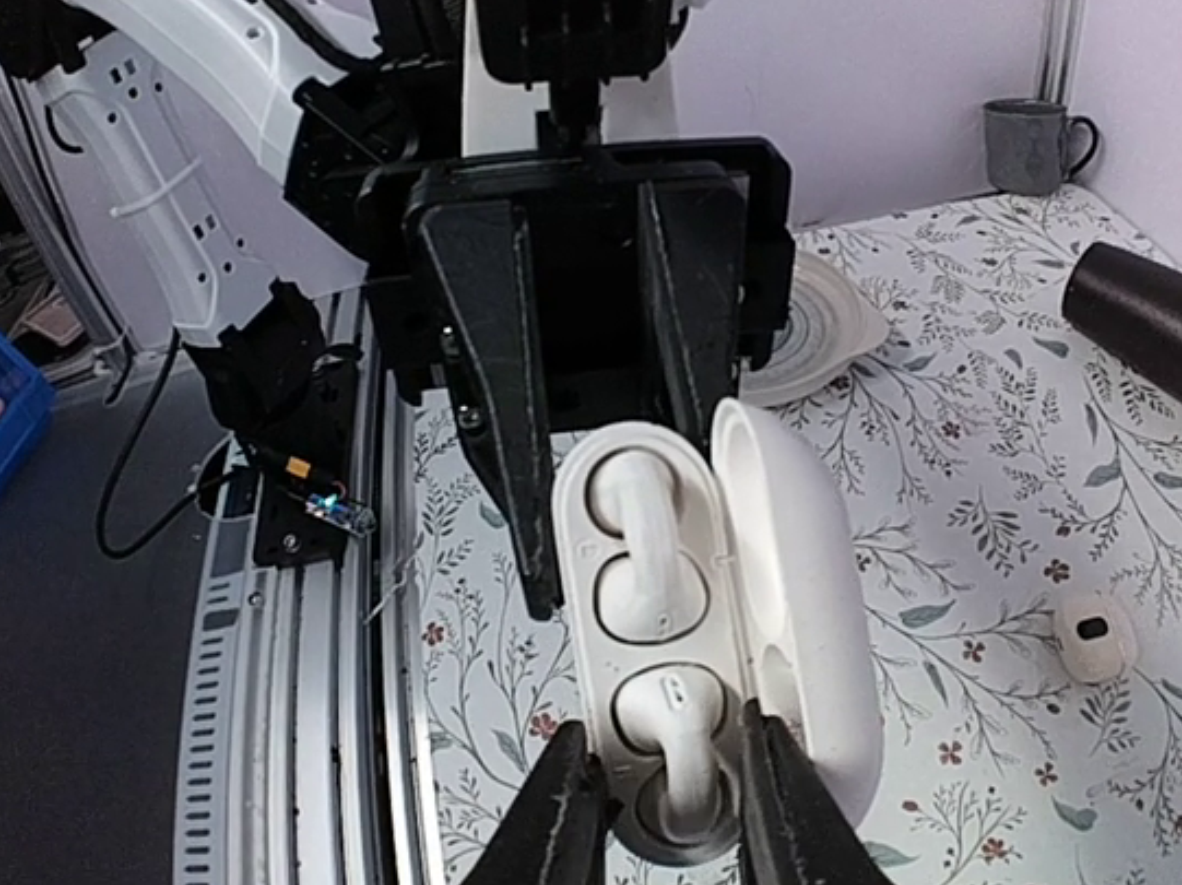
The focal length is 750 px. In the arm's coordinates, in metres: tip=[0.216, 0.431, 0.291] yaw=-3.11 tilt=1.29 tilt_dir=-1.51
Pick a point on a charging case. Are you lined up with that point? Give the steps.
Charging case: pixel (761, 514)
Where the gripper would land if lowered vertically: (670, 748)
Error right in the image ≈ 0.014 m
Error up in the image ≈ 0.022 m
Image right, in the arm's axes = (cos(yaw), sin(yaw)) = (cos(-3.11), sin(-3.11)) = (-1.000, -0.032)
Image up, in the arm's axes = (-sin(yaw), cos(yaw)) = (0.032, -1.000)
Move = error right * image right + error up * image up = 0.014 * (-1.000, -0.032) + 0.022 * (0.032, -1.000) = (-0.013, -0.022) m
Goal = tip + move = (0.216, 0.431) + (-0.013, -0.022) = (0.203, 0.409) m
Distance to move = sqrt((-0.013)^2 + (-0.022)^2) = 0.026 m
Lined up (within 0.02 m)? 0.026 >= 0.02, so no
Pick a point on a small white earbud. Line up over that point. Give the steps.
Small white earbud: pixel (669, 711)
Where the gripper would land if lowered vertically: (670, 748)
Error right in the image ≈ 0.001 m
Error up in the image ≈ 0.002 m
Image right, in the arm's axes = (cos(yaw), sin(yaw)) = (cos(-3.11), sin(-3.11)) = (-1.000, -0.032)
Image up, in the arm's axes = (-sin(yaw), cos(yaw)) = (0.032, -1.000)
Move = error right * image right + error up * image up = 0.001 * (-1.000, -0.032) + 0.002 * (0.032, -1.000) = (-0.001, -0.002) m
Goal = tip + move = (0.216, 0.431) + (-0.001, -0.002) = (0.215, 0.429) m
Distance to move = sqrt((-0.001)^2 + (-0.002)^2) = 0.002 m
Already lined up (within 0.02 m)? 0.002 < 0.02, so yes
